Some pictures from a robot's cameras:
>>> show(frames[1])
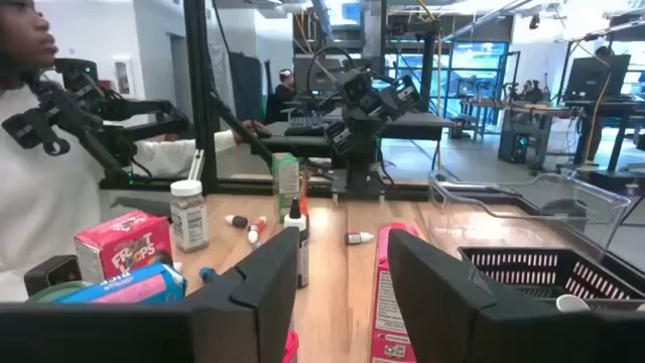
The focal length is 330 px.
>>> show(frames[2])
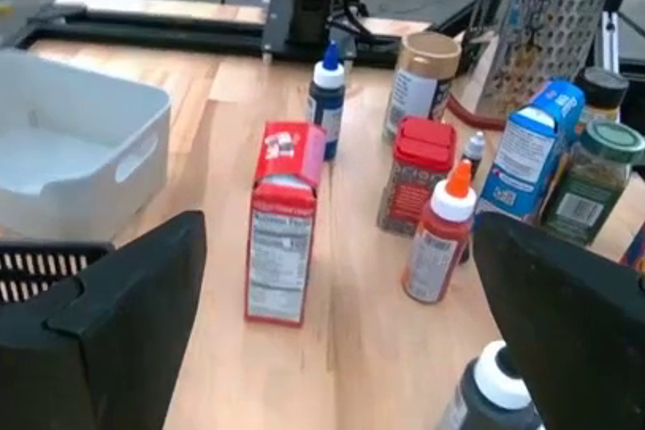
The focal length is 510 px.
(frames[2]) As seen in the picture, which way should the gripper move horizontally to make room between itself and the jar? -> Left.
